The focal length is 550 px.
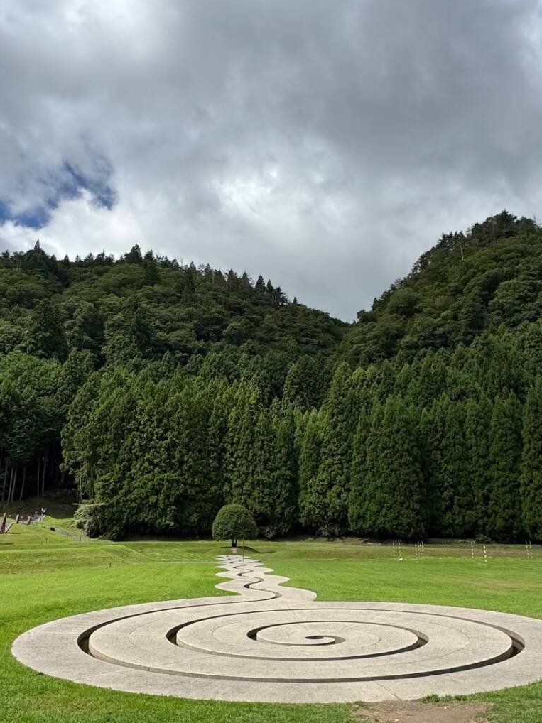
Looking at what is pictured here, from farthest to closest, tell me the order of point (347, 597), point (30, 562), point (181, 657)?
point (30, 562) → point (347, 597) → point (181, 657)

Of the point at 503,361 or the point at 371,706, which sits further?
the point at 503,361

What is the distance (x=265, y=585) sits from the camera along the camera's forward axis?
1877 centimetres

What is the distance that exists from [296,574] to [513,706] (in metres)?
17.7

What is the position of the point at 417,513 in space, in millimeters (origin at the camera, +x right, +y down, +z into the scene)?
(12927, 13454, 48059)

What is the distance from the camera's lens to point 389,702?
640cm

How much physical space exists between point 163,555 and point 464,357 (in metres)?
52.1

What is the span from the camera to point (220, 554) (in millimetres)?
36494

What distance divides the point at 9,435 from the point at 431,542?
165 feet

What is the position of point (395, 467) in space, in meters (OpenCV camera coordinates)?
(11.43, 9.83, 50.24)

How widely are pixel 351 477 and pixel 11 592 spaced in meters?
39.8

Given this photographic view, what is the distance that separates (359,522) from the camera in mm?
50225

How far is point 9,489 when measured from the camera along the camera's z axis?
6891cm

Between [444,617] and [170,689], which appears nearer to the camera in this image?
[170,689]

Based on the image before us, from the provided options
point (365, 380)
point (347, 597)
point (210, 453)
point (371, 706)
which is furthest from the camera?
point (365, 380)

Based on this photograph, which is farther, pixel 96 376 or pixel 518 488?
pixel 96 376

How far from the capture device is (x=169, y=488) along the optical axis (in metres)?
52.7

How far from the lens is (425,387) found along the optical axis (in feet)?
214

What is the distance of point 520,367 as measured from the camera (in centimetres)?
6663

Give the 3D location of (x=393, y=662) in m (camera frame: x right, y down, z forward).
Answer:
(1.88, 4.63, 8.24)

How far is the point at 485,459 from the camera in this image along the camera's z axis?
49.8 meters

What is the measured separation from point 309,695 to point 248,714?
105 centimetres

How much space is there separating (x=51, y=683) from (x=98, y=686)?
0.65 meters
